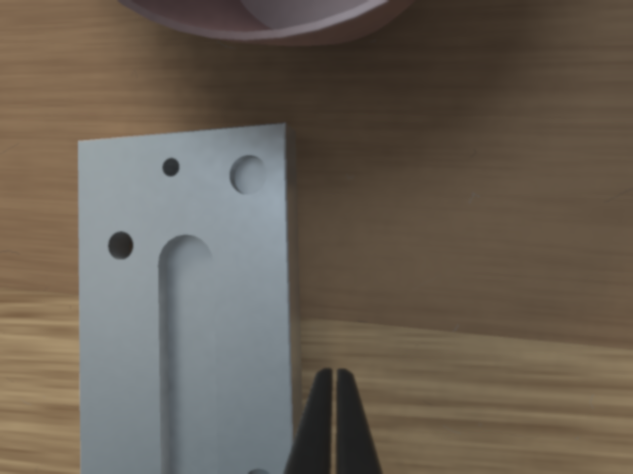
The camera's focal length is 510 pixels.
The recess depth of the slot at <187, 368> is 0.6 cm.
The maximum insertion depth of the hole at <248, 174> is 0.5 cm.
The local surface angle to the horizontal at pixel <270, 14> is 0°.
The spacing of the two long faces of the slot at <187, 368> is 2.0 cm.
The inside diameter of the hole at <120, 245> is 1.0 cm.
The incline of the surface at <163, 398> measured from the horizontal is 86°.
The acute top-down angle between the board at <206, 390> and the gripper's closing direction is 88°.
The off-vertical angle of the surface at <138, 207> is 90°.
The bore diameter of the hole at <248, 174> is 1.3 cm.
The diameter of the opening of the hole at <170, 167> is 0.6 cm.
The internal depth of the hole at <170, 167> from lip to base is 0.9 cm.
